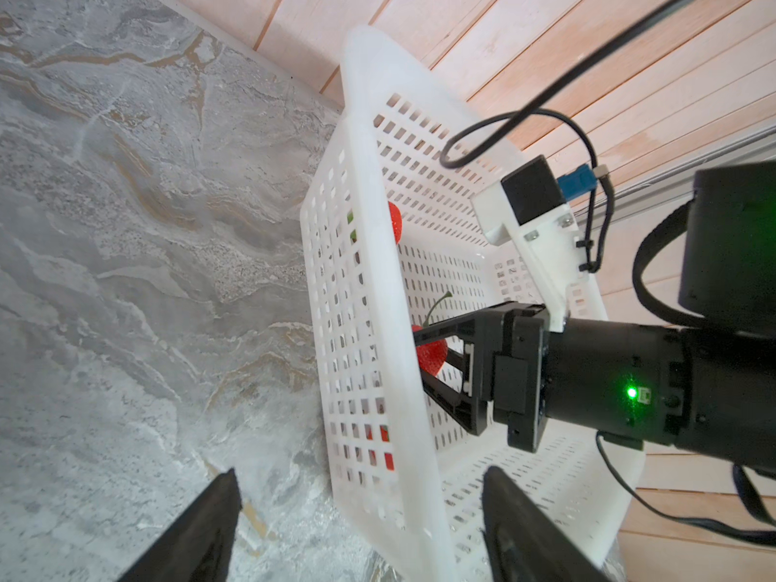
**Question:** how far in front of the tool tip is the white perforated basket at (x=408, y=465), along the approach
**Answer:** about 0.010 meters

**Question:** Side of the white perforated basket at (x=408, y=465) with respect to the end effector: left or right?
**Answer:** right

